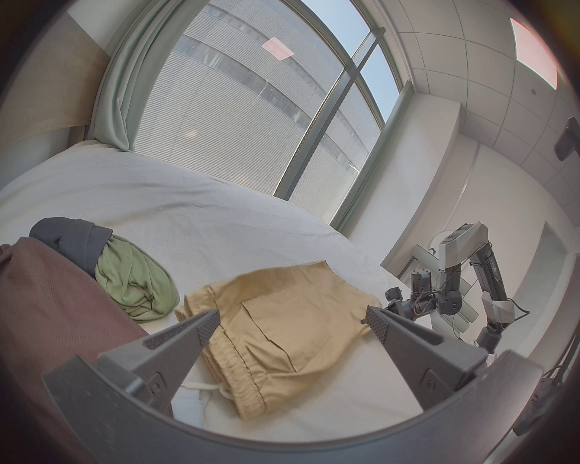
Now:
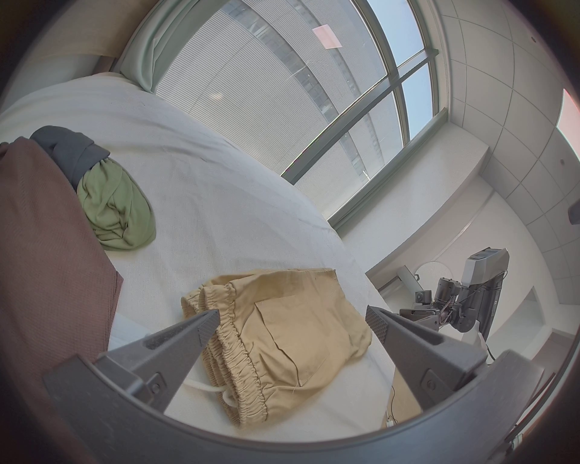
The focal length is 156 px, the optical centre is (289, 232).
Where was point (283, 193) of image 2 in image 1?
[280, 213]
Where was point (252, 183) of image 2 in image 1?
[250, 213]
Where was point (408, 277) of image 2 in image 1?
[424, 255]
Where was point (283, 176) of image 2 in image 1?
[275, 195]
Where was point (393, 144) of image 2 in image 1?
[371, 131]
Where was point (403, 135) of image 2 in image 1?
[377, 120]
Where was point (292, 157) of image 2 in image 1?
[279, 173]
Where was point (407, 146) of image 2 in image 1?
[384, 129]
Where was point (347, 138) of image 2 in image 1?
[326, 139]
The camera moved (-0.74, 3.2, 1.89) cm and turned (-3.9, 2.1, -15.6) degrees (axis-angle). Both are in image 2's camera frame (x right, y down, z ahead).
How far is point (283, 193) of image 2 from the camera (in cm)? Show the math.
Match in image 1: (280, 213)
Lens distortion: small
Corrected for the turn = (280, 213) rotated by (3.9, -2.1, 15.6) degrees = (281, 200)
Parallax in y = 200 - 193 = 7 px, too small to triangulate
Estimated depth ≈ 92.5 cm
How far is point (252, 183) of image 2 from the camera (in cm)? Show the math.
Match in image 1: (250, 213)
Lens distortion: small
Corrected for the turn = (250, 213) rotated by (3.9, -2.1, 15.6) degrees = (252, 191)
Parallax in y = 191 - 183 = 8 px, too small to triangulate
Estimated depth ≈ 63.6 cm
